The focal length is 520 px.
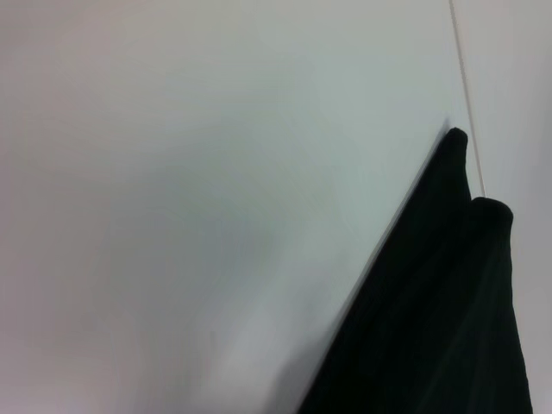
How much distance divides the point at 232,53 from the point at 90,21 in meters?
0.050

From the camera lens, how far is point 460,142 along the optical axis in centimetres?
31.5

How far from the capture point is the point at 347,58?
223 millimetres

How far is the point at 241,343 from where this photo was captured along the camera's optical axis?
168 mm

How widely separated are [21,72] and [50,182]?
0.024m

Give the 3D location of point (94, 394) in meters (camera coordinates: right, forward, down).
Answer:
(-0.041, 0.125, 0.044)

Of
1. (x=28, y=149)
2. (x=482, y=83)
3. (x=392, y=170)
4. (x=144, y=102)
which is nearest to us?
(x=28, y=149)

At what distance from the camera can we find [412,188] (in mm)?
282

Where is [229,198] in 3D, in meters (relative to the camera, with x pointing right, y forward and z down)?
(-0.013, 0.163, -0.004)

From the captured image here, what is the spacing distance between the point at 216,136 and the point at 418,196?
0.158m

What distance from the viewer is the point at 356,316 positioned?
23.1 cm

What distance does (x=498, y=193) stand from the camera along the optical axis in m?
0.413

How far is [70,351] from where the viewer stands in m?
0.120

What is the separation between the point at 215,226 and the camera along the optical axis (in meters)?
0.158

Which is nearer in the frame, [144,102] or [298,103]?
[144,102]

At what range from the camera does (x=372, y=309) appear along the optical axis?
0.243 metres

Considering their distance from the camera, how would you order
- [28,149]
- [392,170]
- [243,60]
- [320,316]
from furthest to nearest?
1. [392,170]
2. [320,316]
3. [243,60]
4. [28,149]

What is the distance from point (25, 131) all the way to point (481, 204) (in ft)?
0.893

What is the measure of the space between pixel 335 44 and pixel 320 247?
83 millimetres

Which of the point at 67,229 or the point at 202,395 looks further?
the point at 202,395

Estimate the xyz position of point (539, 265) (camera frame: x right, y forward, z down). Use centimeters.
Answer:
(27.8, 54.9, 5.7)
